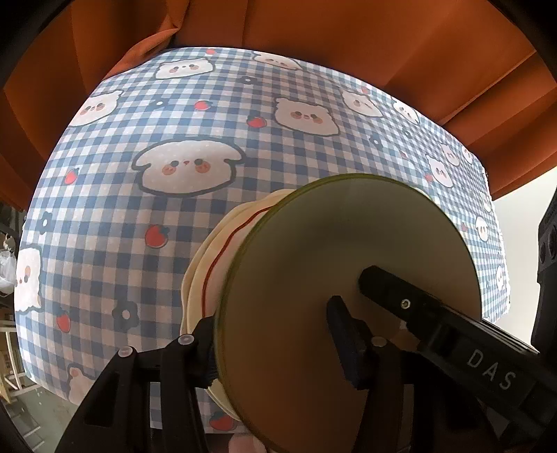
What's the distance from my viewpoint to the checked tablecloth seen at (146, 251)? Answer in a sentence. The camera sees the checked tablecloth seen at (146, 251) at a depth of 0.165 m.
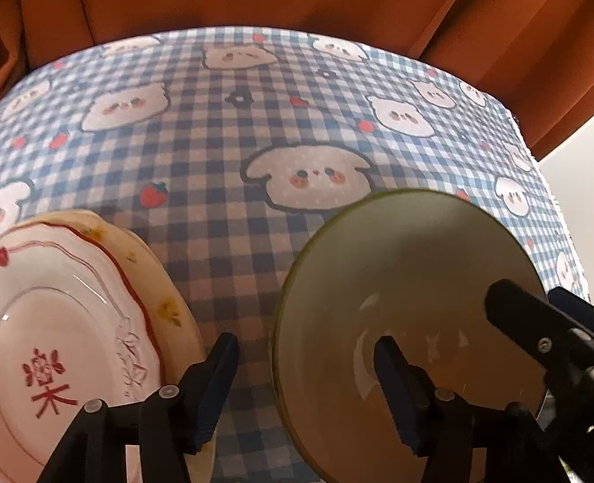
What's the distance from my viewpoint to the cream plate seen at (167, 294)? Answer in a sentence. The camera sees the cream plate seen at (167, 294) at a depth of 0.122 m.
